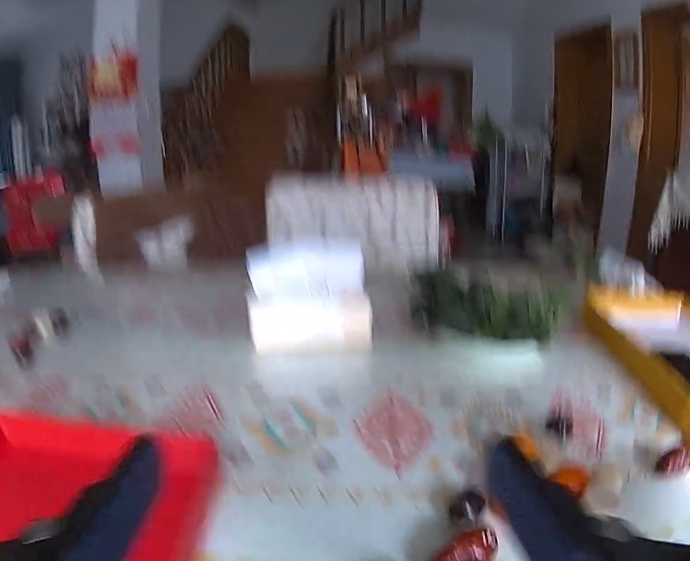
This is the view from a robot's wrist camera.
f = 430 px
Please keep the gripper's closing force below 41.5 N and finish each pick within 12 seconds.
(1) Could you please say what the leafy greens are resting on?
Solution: The patterned table, in a pale dish
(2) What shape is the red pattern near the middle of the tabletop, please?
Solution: The red pattern is roughly diamond-shaped.
(3) What's the camera's distance to the surface at <123, 82>?
Solution: 218 centimeters
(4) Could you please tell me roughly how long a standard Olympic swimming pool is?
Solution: 50 metres
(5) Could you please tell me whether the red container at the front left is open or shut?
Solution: Open
(6) If I'm looking through this camera, how far away is the wrapped date at pixel <463, 548>?
Solution: 21 centimeters
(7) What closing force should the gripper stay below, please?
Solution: 41.5 N
(8) The surface at <182, 437> is less than 10 centimeters from camera, true?
Solution: No
(9) How far does the surface at <175, 99> lie from the point of view of this shot?
Solution: 320 centimeters
